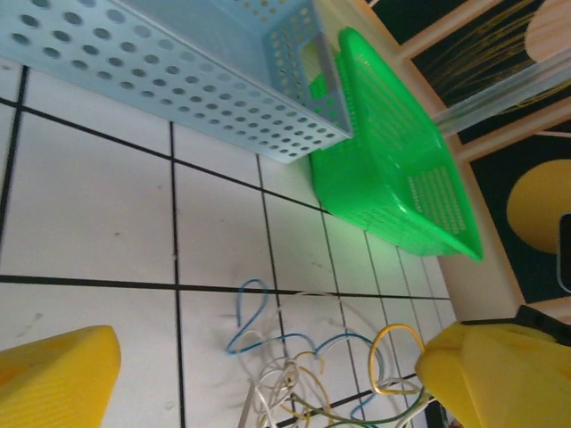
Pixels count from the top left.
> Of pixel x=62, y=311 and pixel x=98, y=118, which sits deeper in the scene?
pixel x=98, y=118
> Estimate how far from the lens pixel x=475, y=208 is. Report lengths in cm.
~73.9 centimeters
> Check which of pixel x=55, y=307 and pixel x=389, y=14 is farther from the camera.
pixel x=389, y=14
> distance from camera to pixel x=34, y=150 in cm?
~19.8 centimeters
